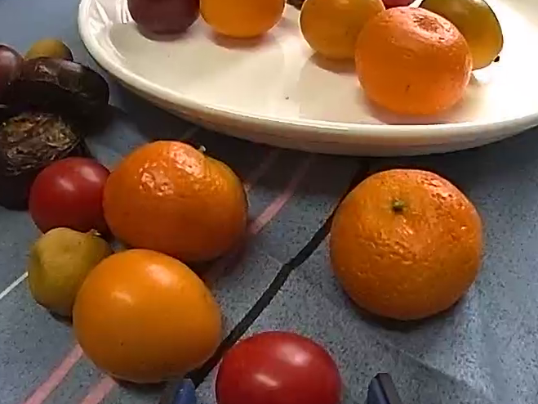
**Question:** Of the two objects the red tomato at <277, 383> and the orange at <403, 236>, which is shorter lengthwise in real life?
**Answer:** The red tomato

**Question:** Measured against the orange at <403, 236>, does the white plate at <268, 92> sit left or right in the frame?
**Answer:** Left

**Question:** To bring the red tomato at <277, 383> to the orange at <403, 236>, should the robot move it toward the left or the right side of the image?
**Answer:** Right

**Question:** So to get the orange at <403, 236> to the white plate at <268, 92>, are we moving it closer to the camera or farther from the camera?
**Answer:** Farther

